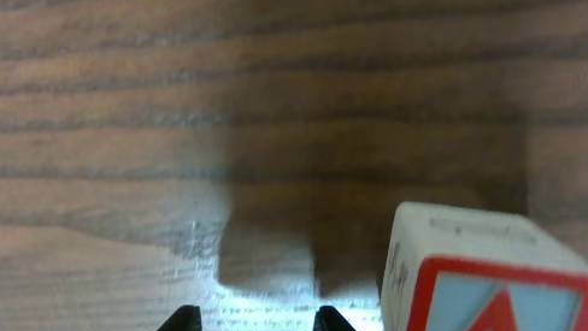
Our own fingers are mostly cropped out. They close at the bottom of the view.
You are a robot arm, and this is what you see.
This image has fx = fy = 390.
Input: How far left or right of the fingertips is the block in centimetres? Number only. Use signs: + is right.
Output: 4.3
